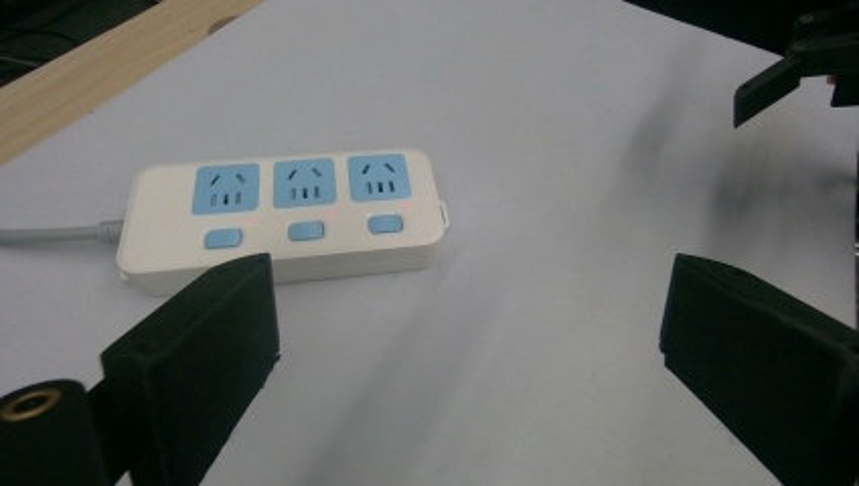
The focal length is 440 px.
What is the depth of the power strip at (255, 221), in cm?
23.0
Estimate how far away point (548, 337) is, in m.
0.25
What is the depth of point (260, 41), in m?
0.36
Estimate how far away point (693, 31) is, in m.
0.43
